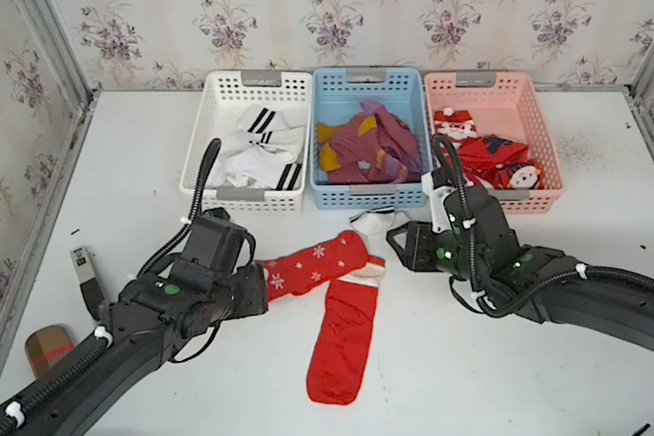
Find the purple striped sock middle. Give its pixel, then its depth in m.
(376, 147), 1.028 m
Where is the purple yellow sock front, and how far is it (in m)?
(334, 156), 1.077 m
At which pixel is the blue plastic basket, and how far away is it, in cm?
(368, 123), 105.1 cm
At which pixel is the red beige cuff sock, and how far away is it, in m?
(371, 273), 0.953 m
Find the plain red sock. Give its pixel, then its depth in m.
(341, 355), 0.867 m
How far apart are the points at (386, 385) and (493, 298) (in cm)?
26.3
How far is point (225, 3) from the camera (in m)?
1.108
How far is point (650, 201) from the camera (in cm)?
106.4
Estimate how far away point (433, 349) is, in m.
0.884
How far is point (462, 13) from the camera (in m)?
1.146
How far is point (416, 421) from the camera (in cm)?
81.3
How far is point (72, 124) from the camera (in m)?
1.219
